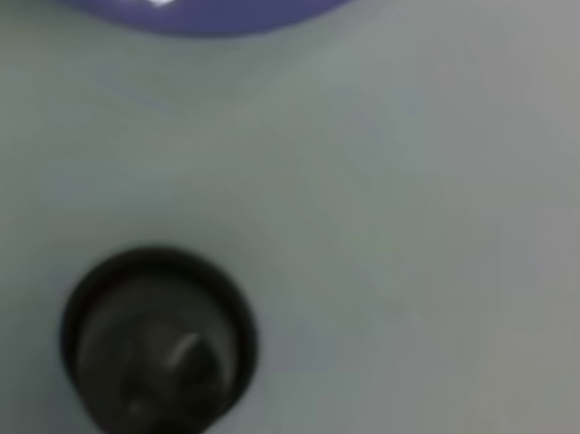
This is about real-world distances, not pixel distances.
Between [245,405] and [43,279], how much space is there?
41mm

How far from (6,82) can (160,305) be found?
4.6 centimetres

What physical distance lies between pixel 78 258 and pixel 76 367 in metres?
0.026

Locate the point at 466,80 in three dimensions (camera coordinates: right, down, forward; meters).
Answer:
(0.029, -0.023, 0.200)

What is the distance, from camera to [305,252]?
0.202 metres

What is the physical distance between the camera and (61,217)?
0.199 metres

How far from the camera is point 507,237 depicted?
20.3cm

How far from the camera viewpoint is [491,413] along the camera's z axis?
0.675ft

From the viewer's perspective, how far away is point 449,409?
0.206 meters

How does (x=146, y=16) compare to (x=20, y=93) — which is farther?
(x=20, y=93)

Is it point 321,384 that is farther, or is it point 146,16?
point 321,384

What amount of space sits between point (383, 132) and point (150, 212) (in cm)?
4.1

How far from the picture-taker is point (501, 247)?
0.203m

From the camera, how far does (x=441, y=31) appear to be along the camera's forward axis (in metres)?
0.199

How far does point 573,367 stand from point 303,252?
1.92 inches

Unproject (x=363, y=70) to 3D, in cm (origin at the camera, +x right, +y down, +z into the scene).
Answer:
(1.2, -2.5, 19.9)

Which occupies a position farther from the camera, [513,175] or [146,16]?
[513,175]

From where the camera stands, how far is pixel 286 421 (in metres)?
0.205

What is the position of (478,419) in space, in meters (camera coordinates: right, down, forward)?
(0.031, 0.034, 0.206)

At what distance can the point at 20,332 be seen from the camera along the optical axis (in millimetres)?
201
